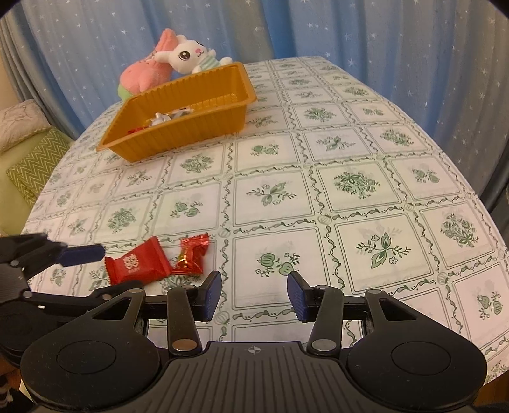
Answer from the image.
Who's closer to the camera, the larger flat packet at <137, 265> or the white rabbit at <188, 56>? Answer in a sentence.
Comparing the larger flat packet at <137, 265> with the white rabbit at <188, 56>, the nearer to the camera is the larger flat packet.
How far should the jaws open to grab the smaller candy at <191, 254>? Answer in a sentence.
In reality, the smaller candy at <191, 254> is 0.023 m wide.
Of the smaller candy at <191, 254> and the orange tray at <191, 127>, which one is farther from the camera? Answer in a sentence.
Of the two, the orange tray at <191, 127> and the smaller candy at <191, 254>, the farther is the orange tray.
